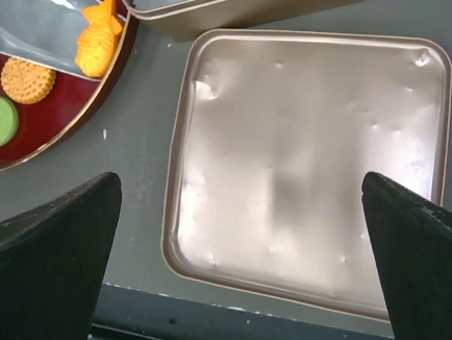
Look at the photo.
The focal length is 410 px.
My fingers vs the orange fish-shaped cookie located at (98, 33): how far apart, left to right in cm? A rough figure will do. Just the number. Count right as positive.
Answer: -12
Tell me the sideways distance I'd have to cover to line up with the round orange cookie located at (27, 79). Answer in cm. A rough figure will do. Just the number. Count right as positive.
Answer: -18
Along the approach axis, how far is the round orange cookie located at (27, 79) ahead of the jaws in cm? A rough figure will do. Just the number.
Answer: 17
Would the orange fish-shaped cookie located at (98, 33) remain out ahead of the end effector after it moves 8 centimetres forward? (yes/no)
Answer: yes
